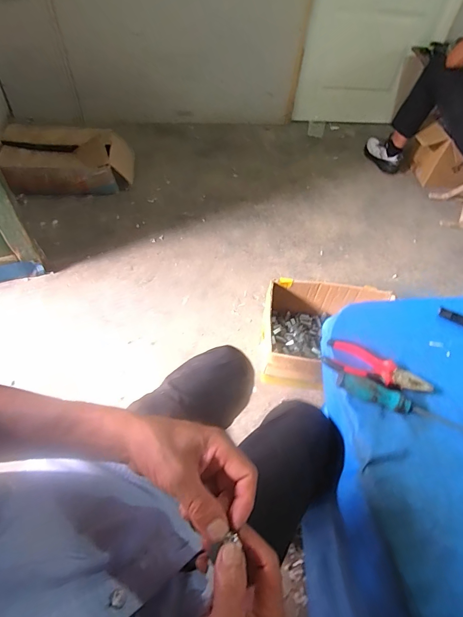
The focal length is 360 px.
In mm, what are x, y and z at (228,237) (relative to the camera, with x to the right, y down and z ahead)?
(-10, -320, 1593)

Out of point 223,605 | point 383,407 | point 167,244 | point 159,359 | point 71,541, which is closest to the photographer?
point 223,605

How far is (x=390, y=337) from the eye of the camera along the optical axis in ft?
1.904

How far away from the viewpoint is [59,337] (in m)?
1.262

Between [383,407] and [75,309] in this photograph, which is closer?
[383,407]

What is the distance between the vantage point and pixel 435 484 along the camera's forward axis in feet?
1.467

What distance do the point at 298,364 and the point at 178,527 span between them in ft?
2.319

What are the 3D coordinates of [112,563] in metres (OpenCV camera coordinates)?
(-0.112, 0.242, 0.342)

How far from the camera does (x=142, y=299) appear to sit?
52.95 inches

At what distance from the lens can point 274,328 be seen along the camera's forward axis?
50.38 inches

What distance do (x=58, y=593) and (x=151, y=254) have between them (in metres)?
1.294

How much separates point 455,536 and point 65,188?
177.4 centimetres

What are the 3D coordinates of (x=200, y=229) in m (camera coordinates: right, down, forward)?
(-0.137, -0.354, 1.593)

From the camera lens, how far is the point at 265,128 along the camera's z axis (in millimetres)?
2072

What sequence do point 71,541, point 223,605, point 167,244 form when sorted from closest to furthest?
point 223,605 < point 71,541 < point 167,244

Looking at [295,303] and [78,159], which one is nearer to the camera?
[295,303]

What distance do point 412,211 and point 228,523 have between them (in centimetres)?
182.2

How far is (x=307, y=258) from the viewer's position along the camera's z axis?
1.533 metres

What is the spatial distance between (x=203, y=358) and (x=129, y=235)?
105.3cm

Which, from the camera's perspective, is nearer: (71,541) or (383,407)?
(71,541)

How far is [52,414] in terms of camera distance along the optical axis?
13.81 inches

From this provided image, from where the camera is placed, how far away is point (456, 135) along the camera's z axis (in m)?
1.584

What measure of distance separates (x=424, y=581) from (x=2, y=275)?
146.0 cm
